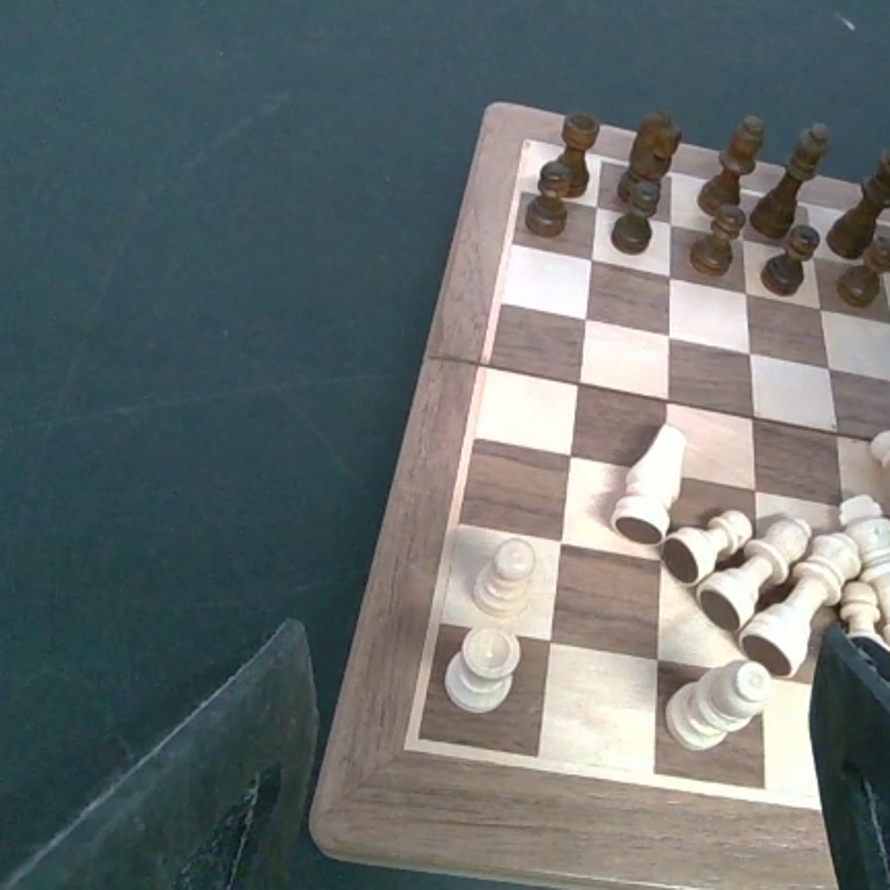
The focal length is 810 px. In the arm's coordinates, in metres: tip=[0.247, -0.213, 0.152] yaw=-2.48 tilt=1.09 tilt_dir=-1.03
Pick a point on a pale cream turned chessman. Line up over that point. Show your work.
Pale cream turned chessman: at (730, 592)
Spot straight below the gripper: (454, 834)
Error right in the picture ≈ 0.070 m
Error up in the picture ≈ 0.061 m
Picture right, in the arm's axes = (cos(yaw), sin(yaw)) = (cos(-2.48), sin(-2.48)) = (-0.789, -0.614)
Picture up, in the arm's axes = (-sin(yaw), cos(yaw)) = (0.614, -0.789)
Move = error right × picture right + error up × picture up = 0.070 × (-0.789, -0.614) + 0.061 × (0.614, -0.789) = (-0.018, -0.091) m
New position = tip + move = (0.247, -0.213) + (-0.018, -0.091) = (0.229, -0.304) m
Distance to move = √((-0.018)² + (-0.091)²) = 0.093 m
Lined up before the move (within 0.02 m)? 0.093 ≥ 0.02, so no
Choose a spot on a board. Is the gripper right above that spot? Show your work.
Board: at (573, 345)
Spot straight below the gripper: (454, 834)
Error right in the picture ≈ 0.028 m
Error up in the picture ≈ 0.152 m
Picture right, in the arm's axes = (cos(yaw), sin(yaw)) = (cos(-2.48), sin(-2.48)) = (-0.789, -0.614)
Picture up, in the arm's axes = (-sin(yaw), cos(yaw)) = (0.614, -0.789)
Move = error right × picture right + error up × picture up = 0.028 × (-0.789, -0.614) + 0.152 × (0.614, -0.789) = (0.071, -0.137) m
New position = tip + move = (0.247, -0.213) + (0.071, -0.137) = (0.318, -0.350) m
Distance to move = √(0.071² + (-0.137)²) = 0.154 m
Lined up (within 0.02 m)? 0.154 ≥ 0.02, so no
